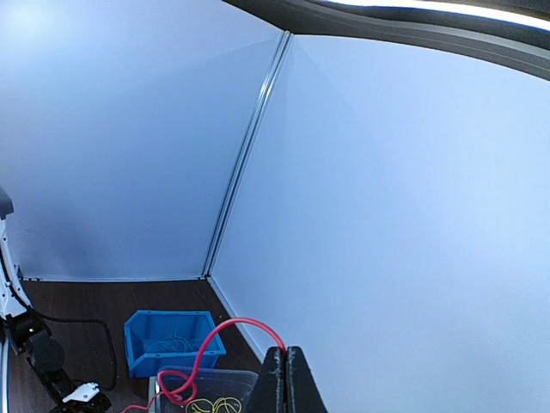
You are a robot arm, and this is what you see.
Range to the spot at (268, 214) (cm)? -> 87.3
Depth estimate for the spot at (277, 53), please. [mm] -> 867
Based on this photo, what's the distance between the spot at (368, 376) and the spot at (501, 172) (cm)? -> 50.5
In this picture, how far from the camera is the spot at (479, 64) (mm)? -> 414
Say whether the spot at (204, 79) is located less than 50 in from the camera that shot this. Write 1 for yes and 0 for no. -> 1
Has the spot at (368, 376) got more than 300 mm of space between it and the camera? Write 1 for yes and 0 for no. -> 1
